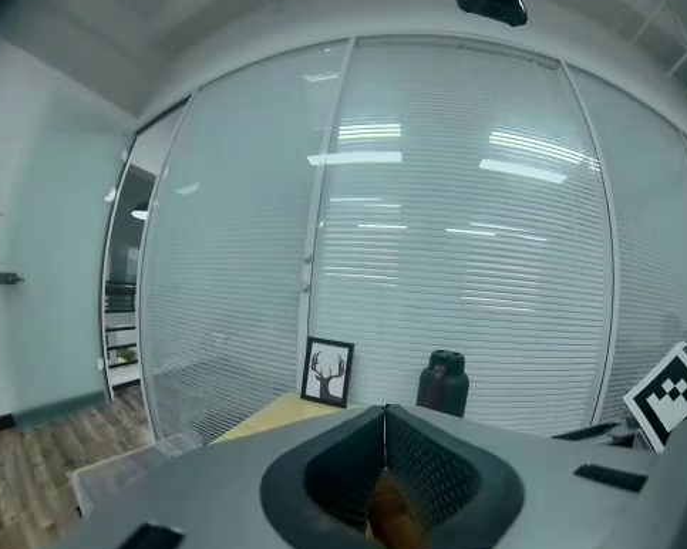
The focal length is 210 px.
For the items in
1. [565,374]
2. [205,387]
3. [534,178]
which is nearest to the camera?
[565,374]

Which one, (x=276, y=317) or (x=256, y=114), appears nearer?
(x=276, y=317)

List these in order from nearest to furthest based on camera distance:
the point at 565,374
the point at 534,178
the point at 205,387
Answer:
the point at 565,374, the point at 534,178, the point at 205,387

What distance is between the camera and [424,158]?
0.644 m

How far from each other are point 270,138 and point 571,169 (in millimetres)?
1173

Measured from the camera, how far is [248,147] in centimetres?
87.5

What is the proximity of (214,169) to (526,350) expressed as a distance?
1435mm

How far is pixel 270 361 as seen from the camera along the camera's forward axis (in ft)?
2.379

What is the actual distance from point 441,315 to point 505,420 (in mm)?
419

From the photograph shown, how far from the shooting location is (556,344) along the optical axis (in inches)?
17.43

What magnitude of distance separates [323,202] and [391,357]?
21.85 inches

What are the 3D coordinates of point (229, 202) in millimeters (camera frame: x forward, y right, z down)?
(860, -474, -299)

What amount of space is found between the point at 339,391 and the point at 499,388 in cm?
50.4

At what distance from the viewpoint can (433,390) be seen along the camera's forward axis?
438 mm

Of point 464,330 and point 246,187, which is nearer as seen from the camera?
point 464,330

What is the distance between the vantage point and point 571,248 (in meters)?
0.461

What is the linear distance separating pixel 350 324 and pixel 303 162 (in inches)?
23.89

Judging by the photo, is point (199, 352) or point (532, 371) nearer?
point (532, 371)

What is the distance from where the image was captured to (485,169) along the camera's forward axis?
1.896 ft

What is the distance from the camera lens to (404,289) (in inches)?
24.38

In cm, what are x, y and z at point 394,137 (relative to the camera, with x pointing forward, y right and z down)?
(68.5, 16.1, -48.9)

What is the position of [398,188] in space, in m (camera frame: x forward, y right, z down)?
(0.658, 0.170, -0.282)

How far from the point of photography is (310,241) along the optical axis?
71.3cm
